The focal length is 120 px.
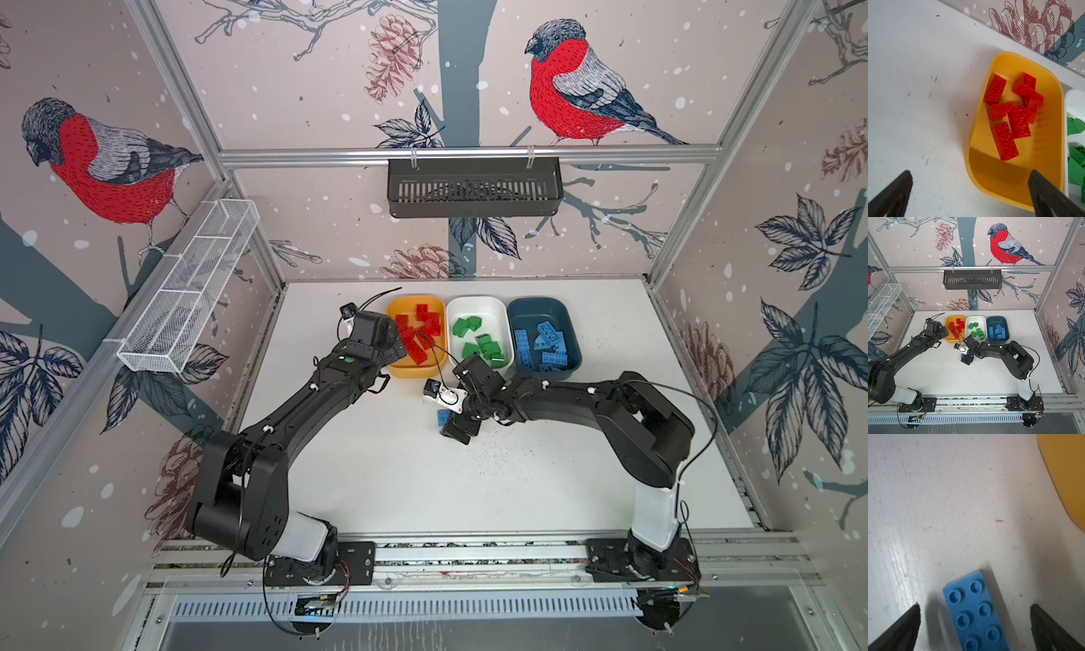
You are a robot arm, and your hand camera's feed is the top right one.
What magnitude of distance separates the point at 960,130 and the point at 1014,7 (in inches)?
13.36

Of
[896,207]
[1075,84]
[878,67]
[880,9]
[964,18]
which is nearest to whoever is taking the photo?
[896,207]

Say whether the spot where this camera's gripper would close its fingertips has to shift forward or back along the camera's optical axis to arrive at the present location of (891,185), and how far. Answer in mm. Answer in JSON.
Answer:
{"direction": "back", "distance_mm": 22}

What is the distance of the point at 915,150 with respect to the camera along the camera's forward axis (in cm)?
20.9

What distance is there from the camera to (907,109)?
0.22 m

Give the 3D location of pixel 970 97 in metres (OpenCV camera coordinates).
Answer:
(-0.014, -0.024, 0.269)

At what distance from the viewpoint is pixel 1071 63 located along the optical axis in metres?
0.42

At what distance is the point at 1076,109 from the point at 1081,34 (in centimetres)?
19.7

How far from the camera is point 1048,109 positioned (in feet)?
0.89

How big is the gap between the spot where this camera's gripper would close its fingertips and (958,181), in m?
0.14

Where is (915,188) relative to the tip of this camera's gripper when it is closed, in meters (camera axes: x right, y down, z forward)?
(-0.093, 0.072, 0.099)

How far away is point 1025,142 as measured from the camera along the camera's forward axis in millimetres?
272

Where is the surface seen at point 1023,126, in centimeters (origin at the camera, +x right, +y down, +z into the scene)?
(9.7, 3.4, 25.9)

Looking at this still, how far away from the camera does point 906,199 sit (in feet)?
0.28

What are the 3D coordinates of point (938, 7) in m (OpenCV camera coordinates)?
(-0.104, -0.260, 0.323)

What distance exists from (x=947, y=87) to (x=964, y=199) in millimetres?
198

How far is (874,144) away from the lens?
0.19 metres

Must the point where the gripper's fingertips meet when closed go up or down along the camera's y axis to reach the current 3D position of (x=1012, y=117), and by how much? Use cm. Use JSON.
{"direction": "up", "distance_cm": 3.2}

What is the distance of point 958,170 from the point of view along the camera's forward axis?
0.22 meters

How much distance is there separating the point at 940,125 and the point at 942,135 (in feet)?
0.06

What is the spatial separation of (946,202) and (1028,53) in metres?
0.40

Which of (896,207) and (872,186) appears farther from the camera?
(872,186)

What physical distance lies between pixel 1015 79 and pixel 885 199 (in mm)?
300

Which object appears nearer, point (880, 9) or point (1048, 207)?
point (1048, 207)

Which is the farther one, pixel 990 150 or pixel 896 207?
pixel 990 150

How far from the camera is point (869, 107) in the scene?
206 mm

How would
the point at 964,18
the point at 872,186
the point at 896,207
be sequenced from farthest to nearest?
the point at 964,18, the point at 872,186, the point at 896,207
